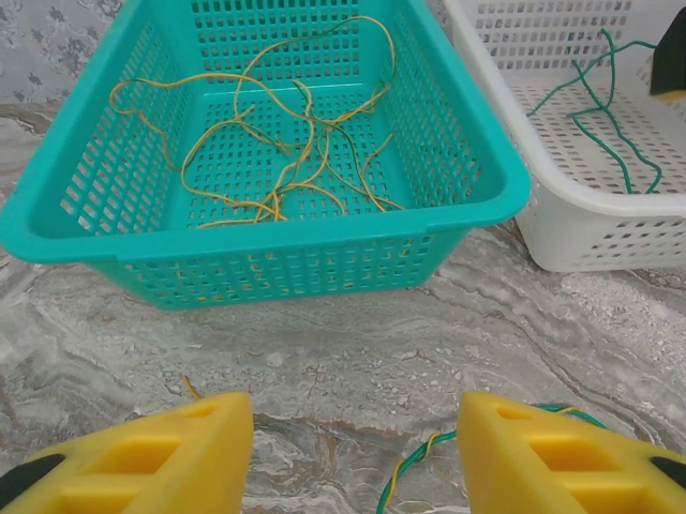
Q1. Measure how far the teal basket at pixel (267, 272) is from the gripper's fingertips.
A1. 15.4 cm

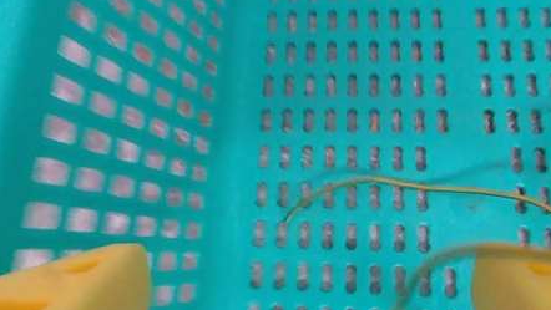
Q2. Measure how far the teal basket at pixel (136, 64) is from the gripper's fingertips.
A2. 9.1 cm

